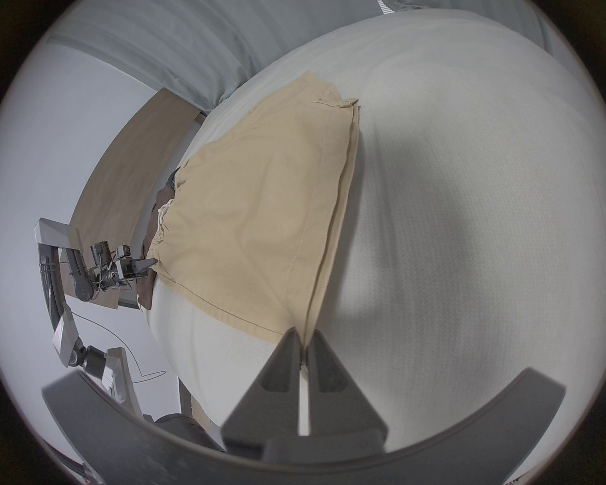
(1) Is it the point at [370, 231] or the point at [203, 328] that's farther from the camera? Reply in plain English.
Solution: Ranking the point at [370, 231] and the point at [203, 328] by depth, the farther comes out as the point at [203, 328].
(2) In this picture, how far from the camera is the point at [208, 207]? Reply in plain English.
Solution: As far as I can tell, the point at [208, 207] is 7.7in from the camera.
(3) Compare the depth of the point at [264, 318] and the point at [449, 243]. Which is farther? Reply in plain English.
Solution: Between the point at [264, 318] and the point at [449, 243], the more distant from the lens is the point at [264, 318].
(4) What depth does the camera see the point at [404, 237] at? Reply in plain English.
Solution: The distance between the lens and the point at [404, 237] is 3.5in.
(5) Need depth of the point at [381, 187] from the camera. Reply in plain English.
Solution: Measured from the camera, the point at [381, 187] is 4.1in away.
